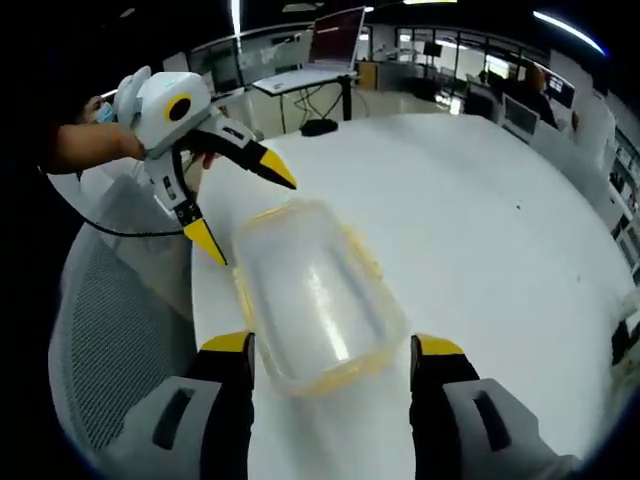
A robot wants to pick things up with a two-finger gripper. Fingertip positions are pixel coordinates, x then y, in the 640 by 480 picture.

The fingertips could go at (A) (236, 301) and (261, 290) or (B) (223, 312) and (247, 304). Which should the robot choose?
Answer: A

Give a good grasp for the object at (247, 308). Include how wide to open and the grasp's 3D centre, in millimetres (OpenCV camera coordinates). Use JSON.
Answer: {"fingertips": [[237, 313], [263, 303]], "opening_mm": 33, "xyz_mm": [-87, 73, 217]}

